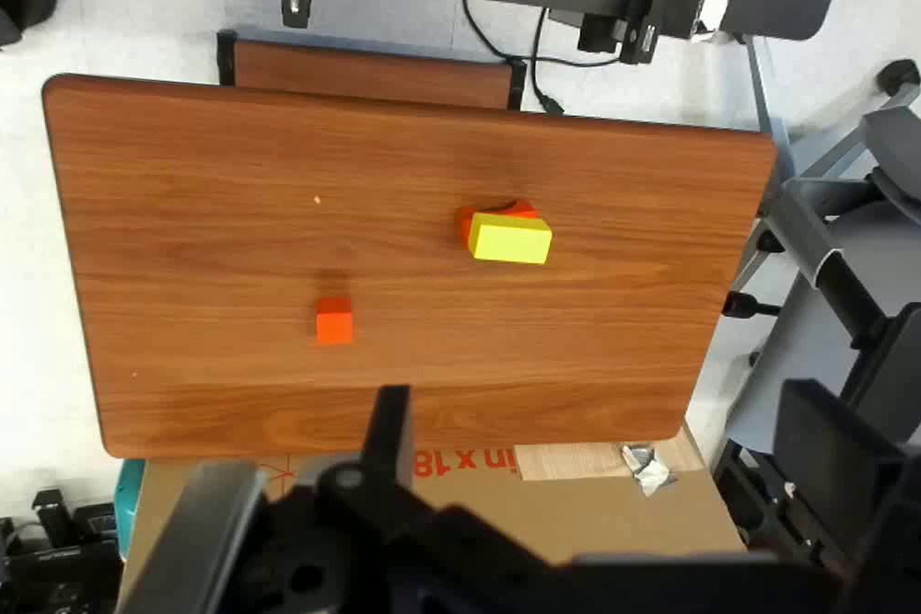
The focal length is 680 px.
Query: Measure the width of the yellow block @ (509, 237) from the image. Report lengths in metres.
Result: Looks like 0.037 m.
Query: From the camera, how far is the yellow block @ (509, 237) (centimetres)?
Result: I'd estimate 55.0 cm.
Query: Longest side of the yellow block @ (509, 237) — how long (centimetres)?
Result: 6.6 cm or so.
